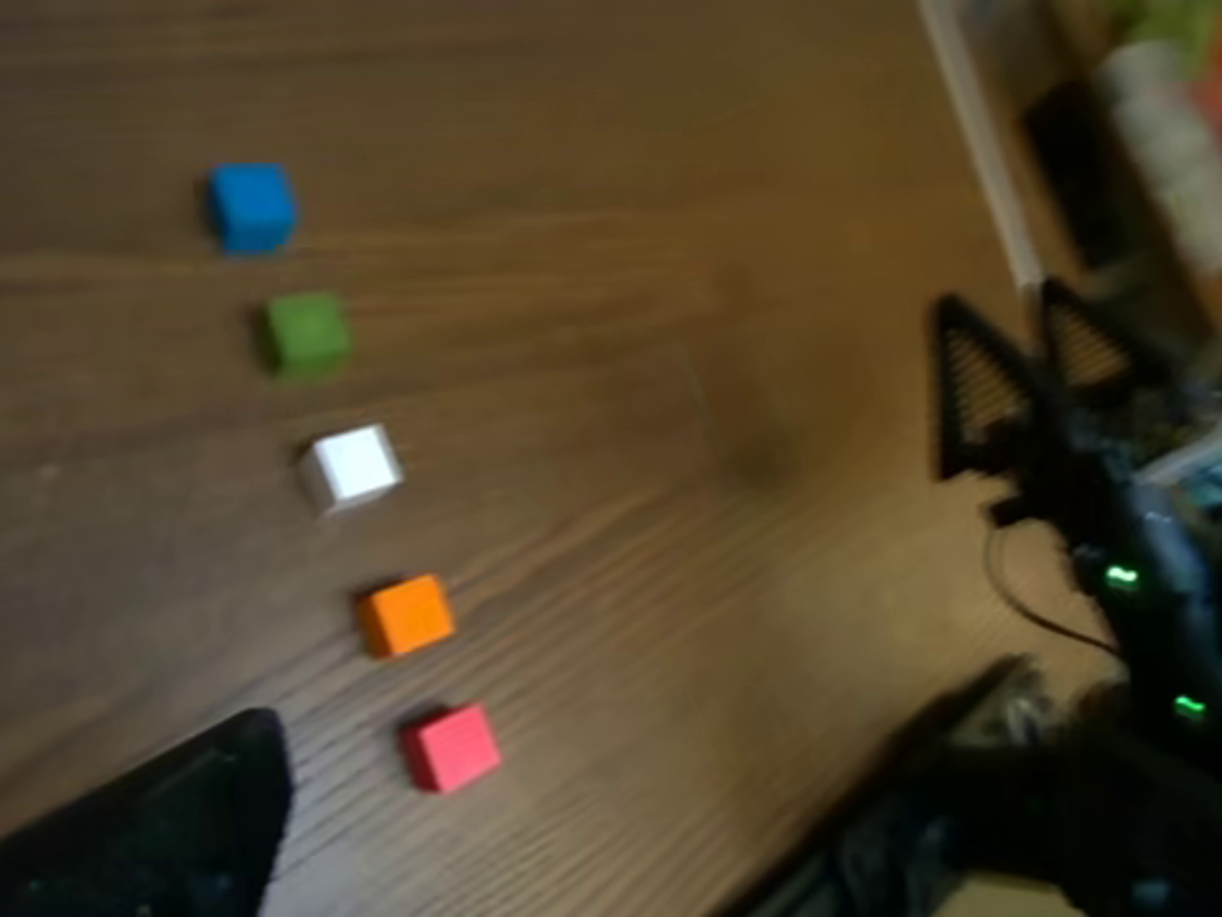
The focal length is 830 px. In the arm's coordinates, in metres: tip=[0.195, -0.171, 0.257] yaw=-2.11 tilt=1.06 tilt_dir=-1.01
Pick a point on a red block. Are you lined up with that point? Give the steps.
Red block: pixel (454, 752)
Going straight down, the gripper lands at: (233, 789)
Offset right in the picture: about 0.074 m
Offset up in the picture: about 0.018 m
Picture right, in the arm's axes = (cos(yaw), sin(yaw)) = (cos(-2.11), sin(-2.11)) = (-0.513, -0.858)
Picture up, in the arm's axes = (-sin(yaw), cos(yaw)) = (0.858, -0.513)
Move = offset right * picture right + offset up * picture up = 0.074 * (-0.513, -0.858) + 0.018 * (0.858, -0.513) = (-0.023, -0.073) m
New position = tip + move = (0.195, -0.171) + (-0.023, -0.073) = (0.172, -0.244) m
Distance to move = sqrt((-0.023)^2 + (-0.073)^2) = 0.077 m
Lined up (within 0.02 m)? 0.077 >= 0.02, so no
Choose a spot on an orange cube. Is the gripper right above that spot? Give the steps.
Orange cube: pixel (408, 622)
Going straight down, the gripper lands at: (233, 789)
Offset right in the picture: about 0.047 m
Offset up in the picture: about 0.065 m
Picture right, in the arm's axes = (cos(yaw), sin(yaw)) = (cos(-2.11), sin(-2.11)) = (-0.513, -0.858)
Picture up, in the arm's axes = (-sin(yaw), cos(yaw)) = (0.858, -0.513)
Move = offset right * picture right + offset up * picture up = 0.047 * (-0.513, -0.858) + 0.065 * (0.858, -0.513) = (0.032, -0.074) m
New position = tip + move = (0.195, -0.171) + (0.032, -0.074) = (0.227, -0.245) m
Distance to move = sqrt(0.032^2 + (-0.074)^2) = 0.081 m
Lined up (within 0.02 m)? 0.081 >= 0.02, so no
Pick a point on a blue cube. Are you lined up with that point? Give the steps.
Blue cube: pixel (255, 205)
Going straight down, the gripper lands at: (233, 789)
Offset right in the picture: about -0.048 m, after correcting for the viewing angle (in raw pixels, the point is right of the landing spot)
Offset up in the picture: about 0.225 m
Picture right, in the arm's axes = (cos(yaw), sin(yaw)) = (cos(-2.11), sin(-2.11)) = (-0.513, -0.858)
Picture up, in the arm's axes = (-sin(yaw), cos(yaw)) = (0.858, -0.513)
Move = offset right * picture right + offset up * picture up = -0.048 * (-0.513, -0.858) + 0.225 * (0.858, -0.513) = (0.218, -0.074) m
New position = tip + move = (0.195, -0.171) + (0.218, -0.074) = (0.413, -0.245) m
Distance to move = sqrt(0.218^2 + (-0.074)^2) = 0.230 m
Lined up (within 0.02 m)? 0.230 >= 0.02, so no
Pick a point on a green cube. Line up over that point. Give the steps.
Green cube: pixel (311, 342)
Going straight down, the gripper lands at: (233, 789)
Offset right in the picture: about -0.012 m, after correcting for the viewing angle (in raw pixels, the point is right of the landing spot)
Offset up in the picture: about 0.177 m
Picture right, in the arm's axes = (cos(yaw), sin(yaw)) = (cos(-2.11), sin(-2.11)) = (-0.513, -0.858)
Picture up, in the arm's axes = (-sin(yaw), cos(yaw)) = (0.858, -0.513)
Move = offset right * picture right + offset up * picture up = -0.012 * (-0.513, -0.858) + 0.177 * (0.858, -0.513) = (0.158, -0.081) m
New position = tip + move = (0.195, -0.171) + (0.158, -0.081) = (0.353, -0.252) m
Distance to move = sqrt(0.158^2 + (-0.081)^2) = 0.178 m
Lined up to begin with (within 0.02 m)? 0.178 >= 0.02, so no
